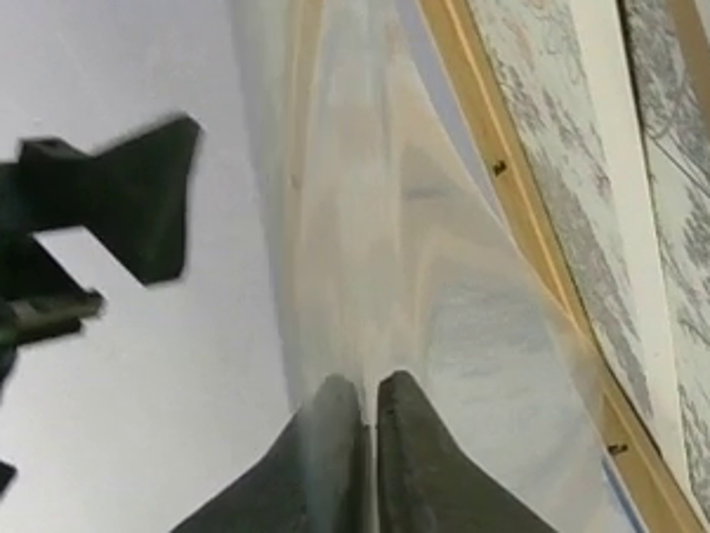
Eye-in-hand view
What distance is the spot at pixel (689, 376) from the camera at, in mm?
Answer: 230
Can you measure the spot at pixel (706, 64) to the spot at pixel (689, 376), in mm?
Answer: 126
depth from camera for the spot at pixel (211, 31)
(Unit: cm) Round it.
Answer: 65
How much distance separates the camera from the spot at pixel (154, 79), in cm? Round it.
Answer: 66
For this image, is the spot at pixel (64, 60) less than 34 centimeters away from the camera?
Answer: No
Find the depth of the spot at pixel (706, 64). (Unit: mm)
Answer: 118
